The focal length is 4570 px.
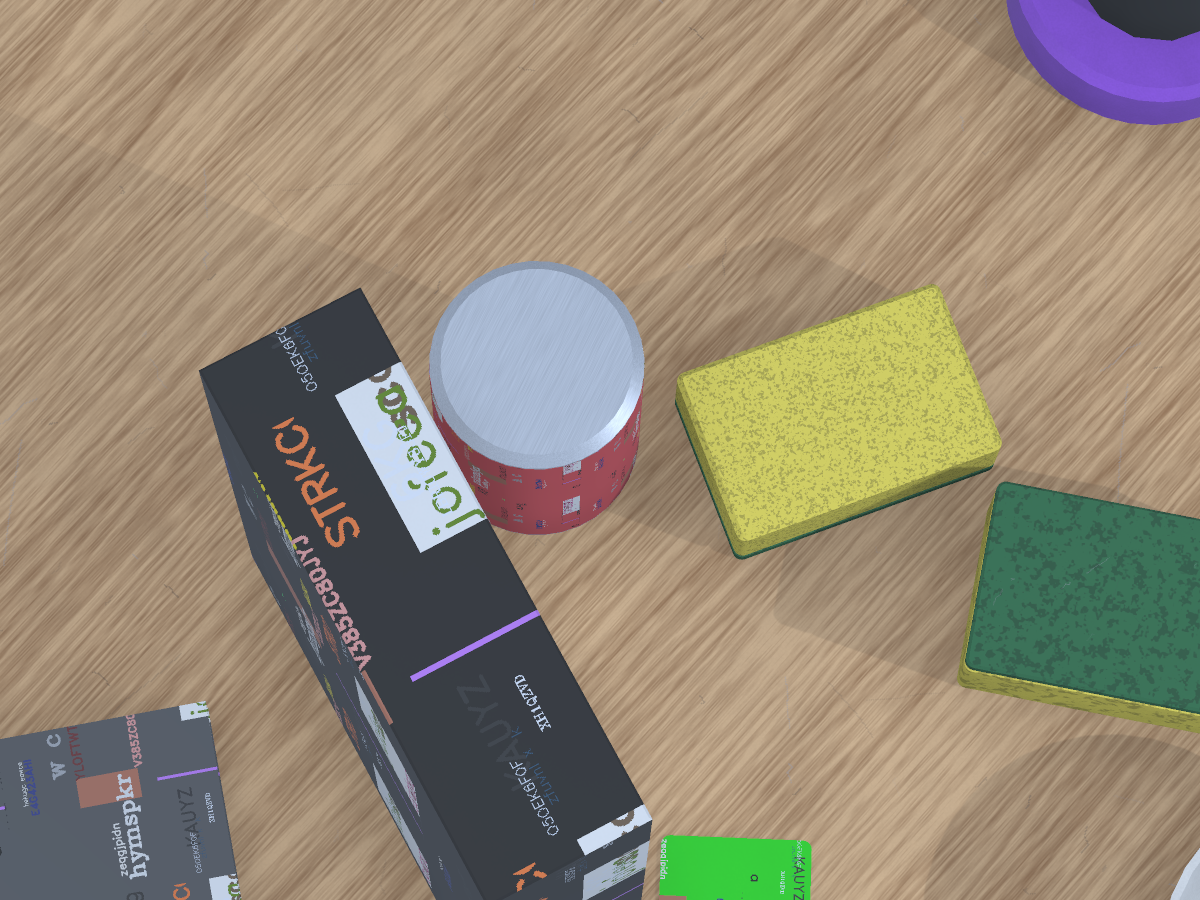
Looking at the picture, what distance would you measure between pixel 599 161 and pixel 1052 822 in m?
0.30

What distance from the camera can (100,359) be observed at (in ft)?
5.51

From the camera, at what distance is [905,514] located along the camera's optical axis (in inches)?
65.65

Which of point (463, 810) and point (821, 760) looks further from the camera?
point (821, 760)

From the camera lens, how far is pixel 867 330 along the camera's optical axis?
1649mm

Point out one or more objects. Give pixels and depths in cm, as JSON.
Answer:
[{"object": "can", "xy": [539, 394], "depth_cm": 156.3}]

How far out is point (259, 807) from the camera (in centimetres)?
163.9

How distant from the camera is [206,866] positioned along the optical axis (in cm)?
162.0

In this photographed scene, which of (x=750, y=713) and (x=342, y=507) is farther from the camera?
(x=750, y=713)

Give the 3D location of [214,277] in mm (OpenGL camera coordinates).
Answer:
(-142, 64, -1686)

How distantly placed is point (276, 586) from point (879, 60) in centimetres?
31.0

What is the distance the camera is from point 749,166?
1.70 meters

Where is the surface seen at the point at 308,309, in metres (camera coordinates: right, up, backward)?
(-0.107, 0.052, -1.684)

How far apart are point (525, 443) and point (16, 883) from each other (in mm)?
246

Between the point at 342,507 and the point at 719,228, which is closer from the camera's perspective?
the point at 342,507

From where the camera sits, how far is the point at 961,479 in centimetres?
166.8

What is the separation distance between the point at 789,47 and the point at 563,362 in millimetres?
206

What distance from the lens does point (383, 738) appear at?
4.735 feet
